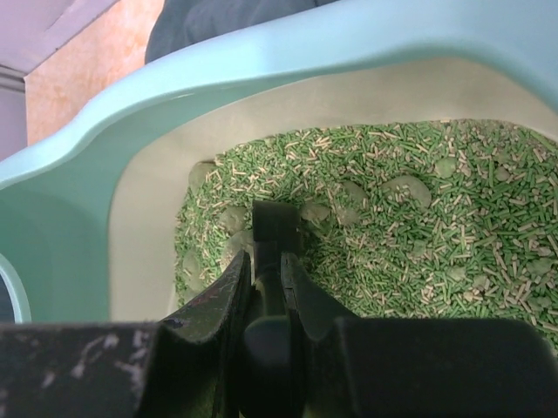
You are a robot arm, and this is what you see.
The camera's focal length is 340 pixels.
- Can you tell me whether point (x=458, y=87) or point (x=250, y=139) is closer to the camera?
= point (x=458, y=87)
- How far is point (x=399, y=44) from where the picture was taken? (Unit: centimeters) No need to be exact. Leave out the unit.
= 7
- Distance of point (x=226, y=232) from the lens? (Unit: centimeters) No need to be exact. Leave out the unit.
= 26
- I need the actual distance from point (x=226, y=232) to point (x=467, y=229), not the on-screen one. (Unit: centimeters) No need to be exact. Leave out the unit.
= 16
